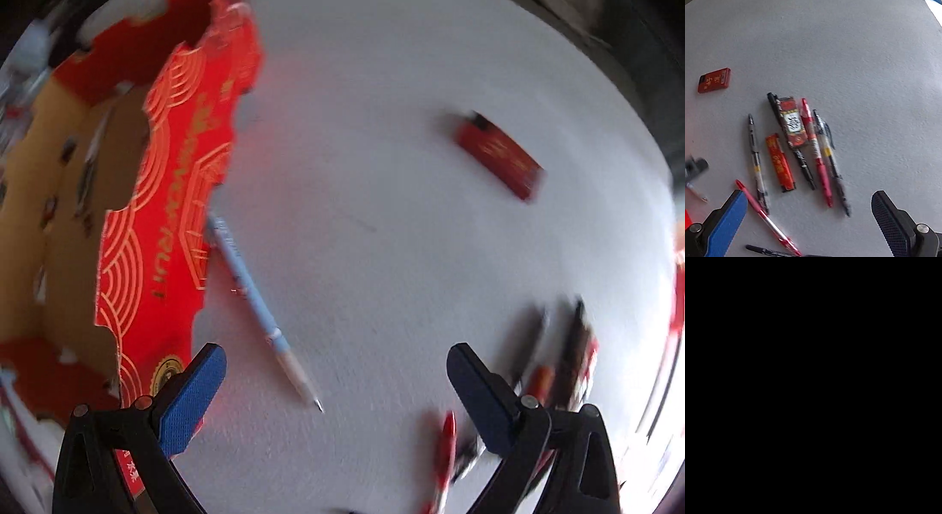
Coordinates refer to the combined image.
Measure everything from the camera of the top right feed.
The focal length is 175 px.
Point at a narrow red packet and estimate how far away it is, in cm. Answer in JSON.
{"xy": [780, 162], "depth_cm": 22.7}
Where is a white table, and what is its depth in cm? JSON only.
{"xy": [849, 36], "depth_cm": 22.6}
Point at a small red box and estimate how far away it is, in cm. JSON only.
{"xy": [714, 80], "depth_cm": 25.6}
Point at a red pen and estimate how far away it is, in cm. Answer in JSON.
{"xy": [770, 222], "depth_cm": 22.8}
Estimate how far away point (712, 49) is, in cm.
27.5
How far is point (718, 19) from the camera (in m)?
0.281
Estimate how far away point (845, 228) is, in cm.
21.3
